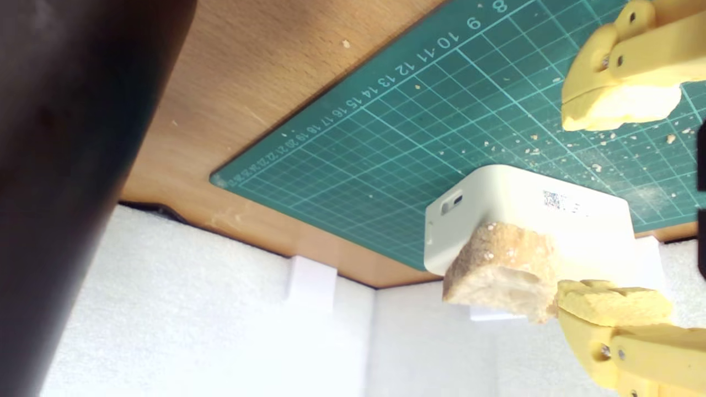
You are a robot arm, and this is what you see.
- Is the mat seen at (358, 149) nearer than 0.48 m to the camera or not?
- yes
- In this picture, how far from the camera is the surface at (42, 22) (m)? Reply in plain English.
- Its depth is about 0.100 m.
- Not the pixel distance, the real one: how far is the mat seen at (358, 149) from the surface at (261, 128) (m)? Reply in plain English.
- Looks like 0.078 m.
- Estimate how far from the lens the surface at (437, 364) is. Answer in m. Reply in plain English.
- That's 0.551 m.
